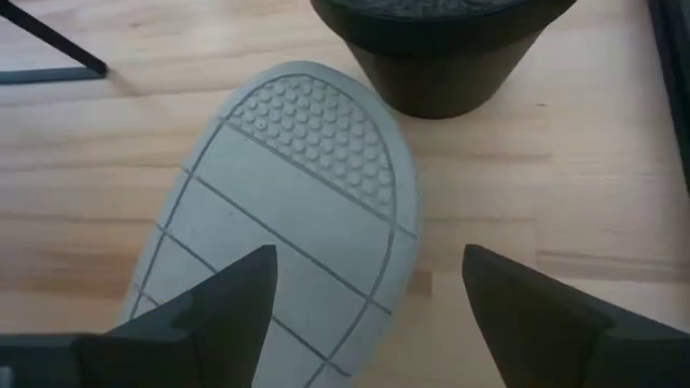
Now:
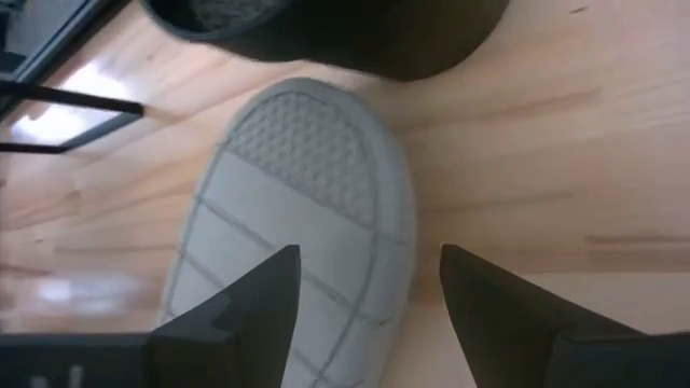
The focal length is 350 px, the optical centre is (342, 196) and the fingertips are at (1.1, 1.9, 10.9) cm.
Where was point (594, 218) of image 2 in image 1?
[542, 237]
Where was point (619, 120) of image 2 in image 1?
[563, 176]
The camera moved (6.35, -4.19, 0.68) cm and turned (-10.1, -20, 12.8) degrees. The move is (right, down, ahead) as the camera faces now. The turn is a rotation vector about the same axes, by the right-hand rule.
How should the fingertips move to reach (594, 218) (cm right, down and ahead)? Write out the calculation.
Match in image 1: (542, 237)
Lens distortion: small
Without the rotation = (542, 237) rotated by (10.1, 20, -12.8) degrees = (755, 100)
Shift in x = 755 - 594 = 161 px
Pixels from centre = 755 - 342 = 413 px
Depth = (focal length * move right - pixels from centre * move ahead) / shift = (350 * 6.35 - 413 * 0.68) / 161 = (2222.5 - 280.84) / 161 = 1941.66 / 161 = 12.1 cm
Right of the camera ≈ 8.9 cm
Down from the camera ≈ 0.8 cm
Offset = (right, down, depth) - fingertips = (8.9, 0.8, 12.1) - (1.1, 1.9, 10.9) = (7.8, -1.1, 1.2) cm
Would the fingertips close on that exact spot? no
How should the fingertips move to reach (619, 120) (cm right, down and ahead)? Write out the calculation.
Match in image 1: (563, 176)
Lens distortion: small
Without the rotation = (563, 176) rotated by (10.1, 20, -12.8) degrees = (788, 3)
Shift in x = 788 - 619 = 169 px
Pixels from centre = 788 - 342 = 446 px
Depth = (focal length * move right - pixels from centre * move ahead) / shift = (350 * 6.35 - 446 * 0.68) / 169 = (2222.5 - 303.28) / 169 = 1919.22 / 169 = 11.4 cm
Right of the camera ≈ 9.2 cm
Down from the camera ≈ -2.5 cm
Offset = (right, down, depth) - fingertips = (9.2, -2.5, 11.4) - (1.1, 1.9, 10.9) = (8.1, -4.4, 0.5) cm
Would the fingertips close on that exact spot? no
